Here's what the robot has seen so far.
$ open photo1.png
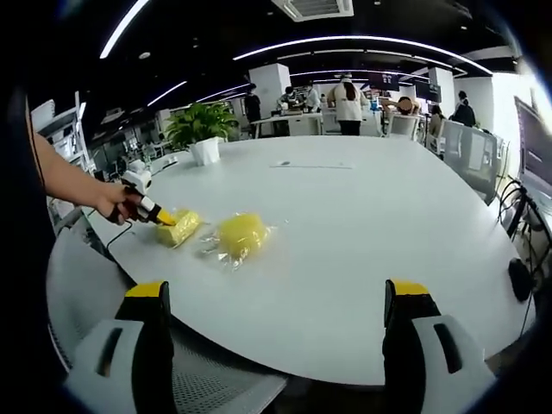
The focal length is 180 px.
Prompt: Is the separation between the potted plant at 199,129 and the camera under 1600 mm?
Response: yes

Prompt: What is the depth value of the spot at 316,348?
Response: 146 mm

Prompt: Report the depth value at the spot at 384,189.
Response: 410 mm

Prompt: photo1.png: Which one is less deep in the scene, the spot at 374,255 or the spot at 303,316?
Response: the spot at 303,316

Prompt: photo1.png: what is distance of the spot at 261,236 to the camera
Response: 300 mm

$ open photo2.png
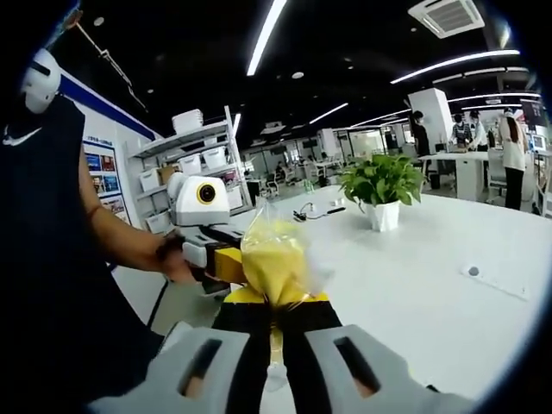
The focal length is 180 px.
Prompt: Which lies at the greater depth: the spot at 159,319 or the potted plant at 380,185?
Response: the spot at 159,319

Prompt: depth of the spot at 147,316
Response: 1285 mm

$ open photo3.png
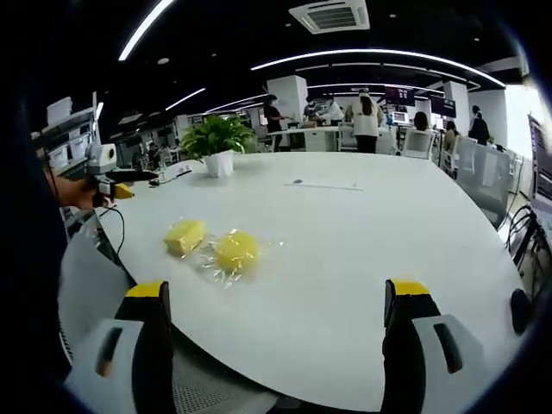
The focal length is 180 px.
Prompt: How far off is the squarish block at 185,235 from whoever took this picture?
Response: 365 mm

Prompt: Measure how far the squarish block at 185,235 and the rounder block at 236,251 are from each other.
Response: 148 mm

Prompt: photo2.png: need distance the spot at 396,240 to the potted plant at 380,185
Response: 220 mm

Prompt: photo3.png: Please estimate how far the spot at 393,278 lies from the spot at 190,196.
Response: 762 mm

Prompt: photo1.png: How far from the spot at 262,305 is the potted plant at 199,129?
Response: 788 mm

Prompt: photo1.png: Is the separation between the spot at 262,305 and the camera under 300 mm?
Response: yes

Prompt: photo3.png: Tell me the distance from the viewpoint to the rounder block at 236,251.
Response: 306 mm

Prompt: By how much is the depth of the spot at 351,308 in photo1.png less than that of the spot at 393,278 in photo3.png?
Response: 51 mm

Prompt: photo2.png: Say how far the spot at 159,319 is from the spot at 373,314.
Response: 2088 mm

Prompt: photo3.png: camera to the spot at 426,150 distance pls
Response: 1581 mm

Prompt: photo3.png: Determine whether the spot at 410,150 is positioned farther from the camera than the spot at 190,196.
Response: yes

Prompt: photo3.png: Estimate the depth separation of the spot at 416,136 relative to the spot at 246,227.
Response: 1118 mm

